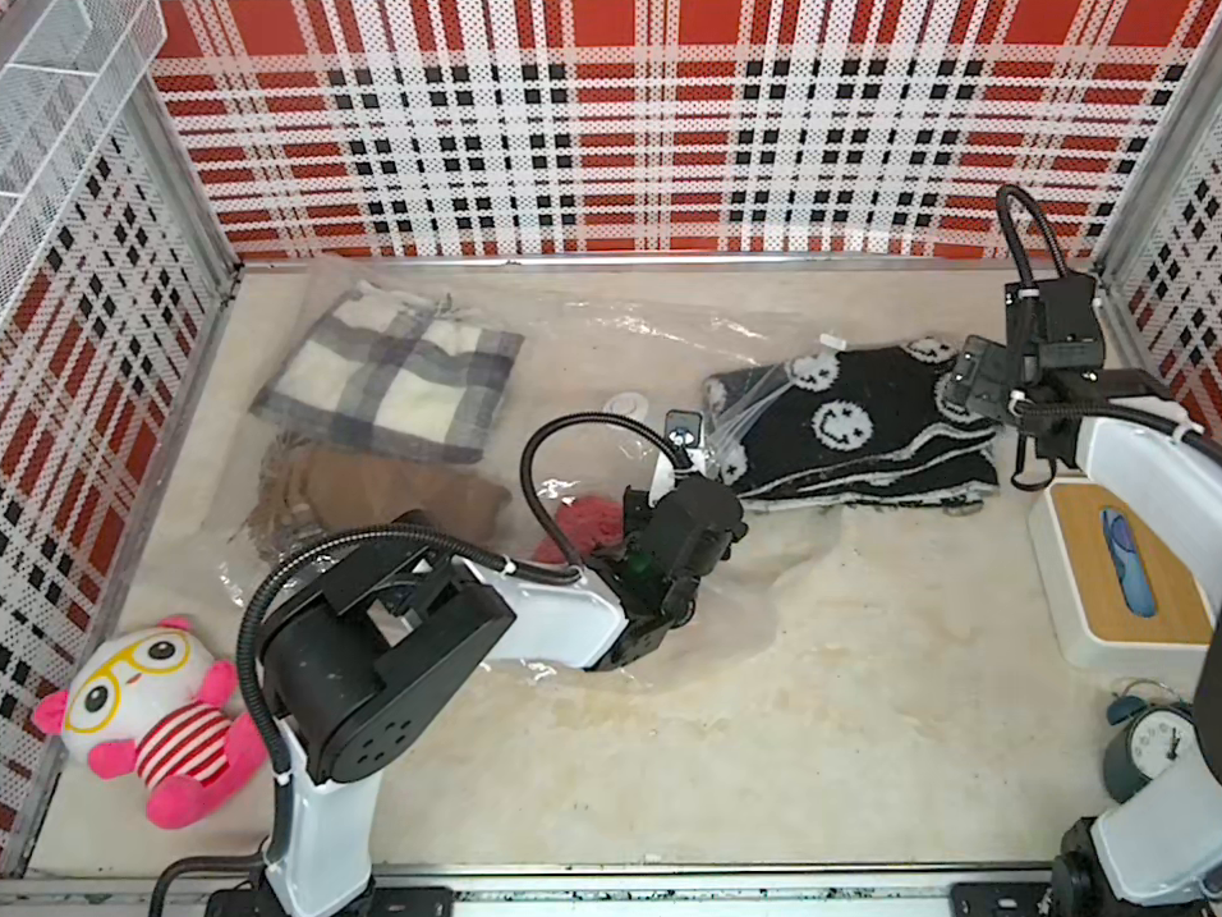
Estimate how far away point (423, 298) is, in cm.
114.7
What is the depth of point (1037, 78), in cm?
107.4
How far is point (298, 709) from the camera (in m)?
0.500
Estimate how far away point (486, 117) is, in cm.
111.3
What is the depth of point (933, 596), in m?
0.948
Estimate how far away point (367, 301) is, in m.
1.135
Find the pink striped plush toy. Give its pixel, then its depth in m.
(148, 705), 0.790 m
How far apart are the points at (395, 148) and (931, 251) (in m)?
0.719
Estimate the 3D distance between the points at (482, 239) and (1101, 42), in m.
0.785
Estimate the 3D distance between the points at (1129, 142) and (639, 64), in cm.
60.3
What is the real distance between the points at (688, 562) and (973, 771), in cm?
35.2
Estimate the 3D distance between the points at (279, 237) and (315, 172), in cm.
13.0
